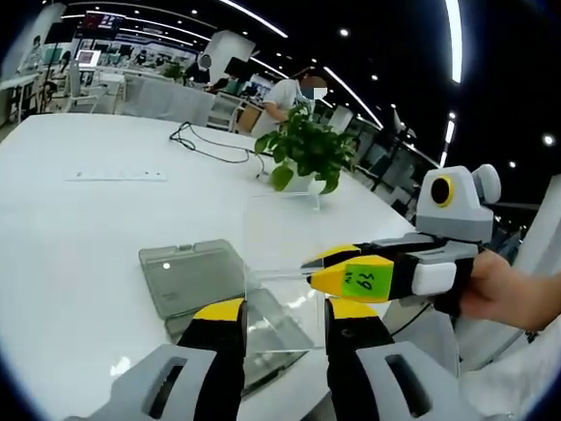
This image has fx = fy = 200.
| depth gap point <321, 184> vs point <195, 287> (m) | 0.788 |
| point <372, 155>/point <186, 106> closer to camera | point <186, 106> |
| closer to viewer point <130, 330> vs point <287, 380> | point <130, 330> |
| point <326, 148> range from camera (m) | 0.611 |
